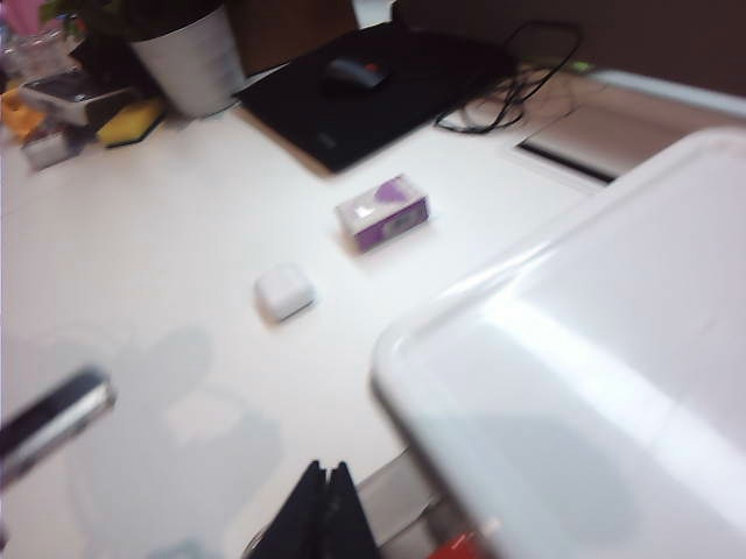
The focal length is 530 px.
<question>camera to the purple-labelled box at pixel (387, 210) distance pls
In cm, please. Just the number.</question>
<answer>46.9</answer>
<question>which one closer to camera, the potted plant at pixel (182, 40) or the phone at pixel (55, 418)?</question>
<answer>phone</answer>
